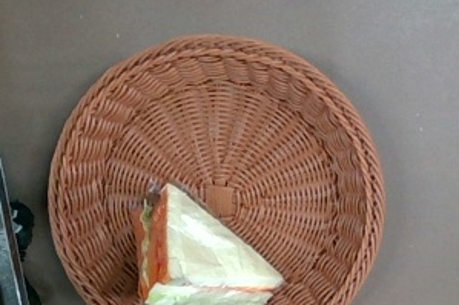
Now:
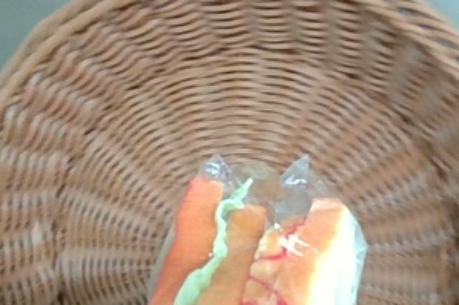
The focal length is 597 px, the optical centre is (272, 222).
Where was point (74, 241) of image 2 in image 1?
[116, 190]
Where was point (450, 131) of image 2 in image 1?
[333, 137]
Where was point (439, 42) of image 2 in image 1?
[329, 96]
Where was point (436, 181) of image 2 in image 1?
[327, 161]
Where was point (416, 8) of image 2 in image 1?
[318, 78]
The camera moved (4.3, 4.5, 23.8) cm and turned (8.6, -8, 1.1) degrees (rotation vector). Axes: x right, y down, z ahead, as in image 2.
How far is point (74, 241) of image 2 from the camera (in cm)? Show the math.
Match in image 1: (116, 190)
Lens distortion: small
Corrected for the turn = (116, 190) rotated by (-8.6, 8, -1.1) degrees = (202, 282)
Parallax in x = 202 - 74 = 128 px
Pixels from centre = 202 - 272 = -70 px
Depth = (focal length * move right - pixels from centre * move ahead) / parallax = (597 * 4.3 - (-70) * 23.8) / 128 = (2567.1 - (-1666)) / 128 = 4233.1 / 128 = 33.1 cm
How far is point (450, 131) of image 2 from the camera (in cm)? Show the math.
Match in image 1: (333, 137)
Lens distortion: small
Corrected for the turn = (333, 137) rotated by (-8.6, 8, -1.1) degrees = (417, 224)
Parallax in y = 224 - 131 = 93 px
Pixels from centre = 224 - 222 = 2 px
Depth = (focal length * move down - pixels from centre * move ahead) / parallax = (597 * 4.5 - 2 * 23.8) / 93 = (2686.5 - 47.6) / 93 = 2638.9 / 93 = 28.4 cm
